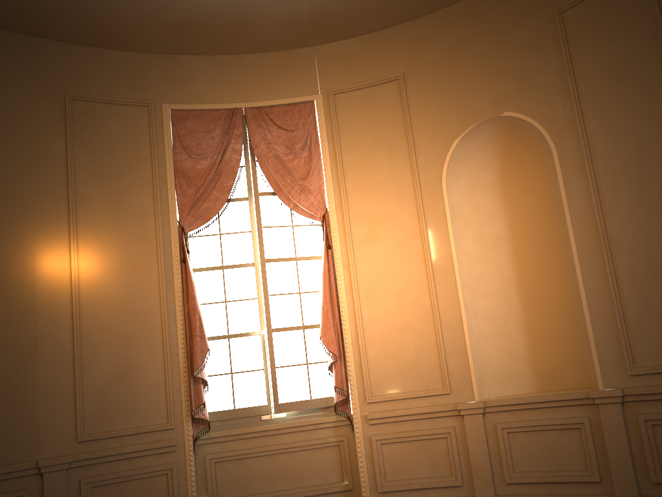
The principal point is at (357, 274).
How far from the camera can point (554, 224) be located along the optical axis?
472cm

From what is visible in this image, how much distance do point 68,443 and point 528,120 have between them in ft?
14.1

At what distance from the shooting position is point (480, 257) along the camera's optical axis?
496cm

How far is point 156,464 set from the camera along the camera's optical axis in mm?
4477

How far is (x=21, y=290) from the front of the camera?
428 centimetres

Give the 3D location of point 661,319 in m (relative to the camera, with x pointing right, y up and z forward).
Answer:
(2.03, -0.30, 3.84)

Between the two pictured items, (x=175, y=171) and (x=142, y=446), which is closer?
(x=142, y=446)

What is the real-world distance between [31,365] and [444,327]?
10.4ft

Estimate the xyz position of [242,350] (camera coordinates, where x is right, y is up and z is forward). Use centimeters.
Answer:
(-101, -66, 503)

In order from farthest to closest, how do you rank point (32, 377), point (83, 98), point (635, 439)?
1. point (83, 98)
2. point (32, 377)
3. point (635, 439)

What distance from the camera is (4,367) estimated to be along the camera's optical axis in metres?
4.11

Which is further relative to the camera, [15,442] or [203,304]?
[203,304]

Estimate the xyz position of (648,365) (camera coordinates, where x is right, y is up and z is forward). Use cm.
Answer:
(197, -61, 389)

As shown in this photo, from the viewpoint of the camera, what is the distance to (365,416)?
15.6 feet

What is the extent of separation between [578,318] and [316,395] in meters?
2.26

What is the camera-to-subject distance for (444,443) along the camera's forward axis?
181 inches

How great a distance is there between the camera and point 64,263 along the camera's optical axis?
4.49m

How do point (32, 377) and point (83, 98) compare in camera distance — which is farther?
point (83, 98)

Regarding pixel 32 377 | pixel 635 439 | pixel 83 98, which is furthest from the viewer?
pixel 83 98

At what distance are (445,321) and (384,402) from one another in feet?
2.74

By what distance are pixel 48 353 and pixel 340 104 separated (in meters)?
3.18

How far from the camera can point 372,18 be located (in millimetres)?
5059

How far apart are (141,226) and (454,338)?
9.07ft
